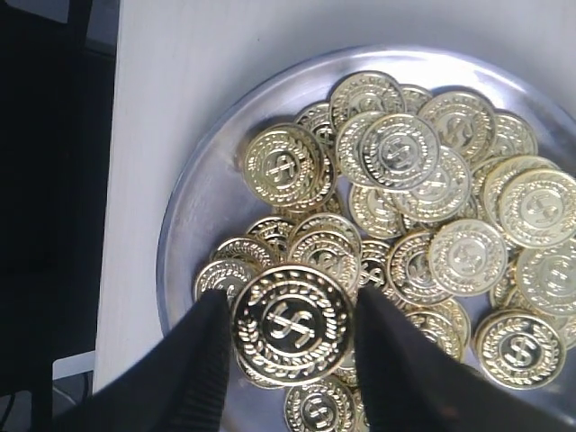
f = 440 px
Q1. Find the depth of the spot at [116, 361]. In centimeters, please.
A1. about 22.4 centimeters

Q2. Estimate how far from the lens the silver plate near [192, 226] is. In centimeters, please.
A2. about 21.0 centimeters

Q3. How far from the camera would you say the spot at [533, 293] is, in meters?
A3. about 0.193 meters

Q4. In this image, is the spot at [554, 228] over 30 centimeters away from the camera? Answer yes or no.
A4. no

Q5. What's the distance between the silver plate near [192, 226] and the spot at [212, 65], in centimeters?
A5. about 7.8 centimeters

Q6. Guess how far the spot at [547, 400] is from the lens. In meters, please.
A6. about 0.197 meters

